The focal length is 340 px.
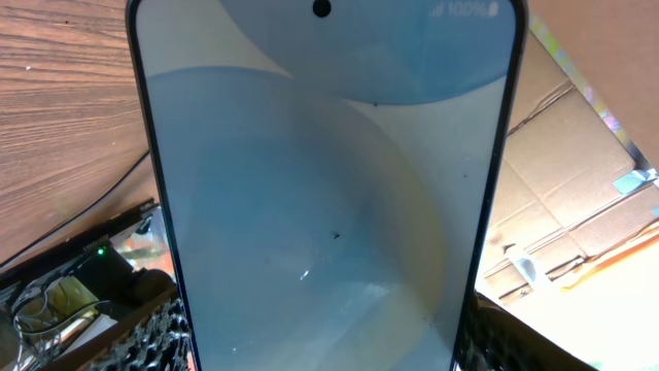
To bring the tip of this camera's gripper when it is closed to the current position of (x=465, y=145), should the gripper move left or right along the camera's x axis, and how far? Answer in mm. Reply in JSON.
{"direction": "right", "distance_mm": 30}

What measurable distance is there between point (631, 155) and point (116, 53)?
1.043 metres

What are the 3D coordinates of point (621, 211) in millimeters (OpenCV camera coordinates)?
(744, 66, 846)

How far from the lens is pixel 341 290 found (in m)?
0.086

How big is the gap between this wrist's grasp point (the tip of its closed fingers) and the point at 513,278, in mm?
1055

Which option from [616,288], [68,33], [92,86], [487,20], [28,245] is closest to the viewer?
[487,20]

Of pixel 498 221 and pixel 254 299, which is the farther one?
pixel 498 221

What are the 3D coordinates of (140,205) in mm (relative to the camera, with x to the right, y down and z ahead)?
(-347, 36, 608)

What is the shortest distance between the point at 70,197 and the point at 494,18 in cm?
45.7

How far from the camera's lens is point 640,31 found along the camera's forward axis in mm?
479

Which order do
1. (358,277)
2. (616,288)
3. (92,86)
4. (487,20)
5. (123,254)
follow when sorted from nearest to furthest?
(487,20), (358,277), (92,86), (123,254), (616,288)

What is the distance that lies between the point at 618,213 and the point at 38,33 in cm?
113.2

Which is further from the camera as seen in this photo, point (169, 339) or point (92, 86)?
point (92, 86)

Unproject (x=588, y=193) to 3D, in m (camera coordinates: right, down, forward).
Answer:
(0.662, 0.019, 0.850)

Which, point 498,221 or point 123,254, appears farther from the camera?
point 498,221

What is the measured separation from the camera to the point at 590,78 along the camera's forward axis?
27.74 inches

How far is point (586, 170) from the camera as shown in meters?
0.833

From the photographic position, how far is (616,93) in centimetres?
65.7

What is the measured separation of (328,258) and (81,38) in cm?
23.2

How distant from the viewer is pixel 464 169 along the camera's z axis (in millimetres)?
73

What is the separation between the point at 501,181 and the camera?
88.8 centimetres

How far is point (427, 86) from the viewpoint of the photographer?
0.220 ft

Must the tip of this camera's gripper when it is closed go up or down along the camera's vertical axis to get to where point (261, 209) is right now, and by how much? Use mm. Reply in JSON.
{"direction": "up", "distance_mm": 28}

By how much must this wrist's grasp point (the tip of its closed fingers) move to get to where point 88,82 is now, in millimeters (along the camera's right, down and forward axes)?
(-180, -111, 152)

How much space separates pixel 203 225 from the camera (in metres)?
0.079

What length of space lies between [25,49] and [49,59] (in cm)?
1.7

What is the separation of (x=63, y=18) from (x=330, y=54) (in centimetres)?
20.9
